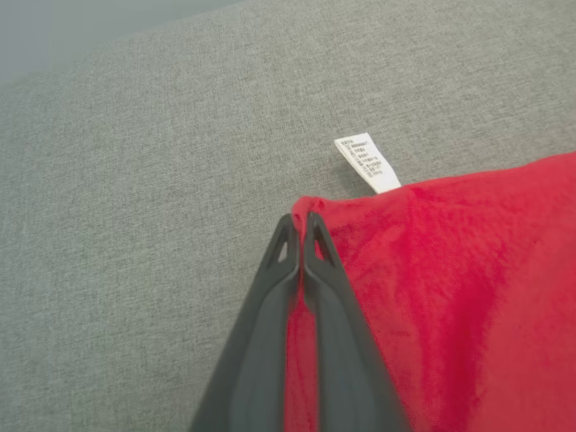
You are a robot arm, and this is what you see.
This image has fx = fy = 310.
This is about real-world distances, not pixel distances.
point-to-point distance point 409,329–point 192,48 - 223 mm.
larger camera distance point 118,58 or point 507,74 - Point 118,58.
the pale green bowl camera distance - Not in frame.
the label z-depth - 150 mm.
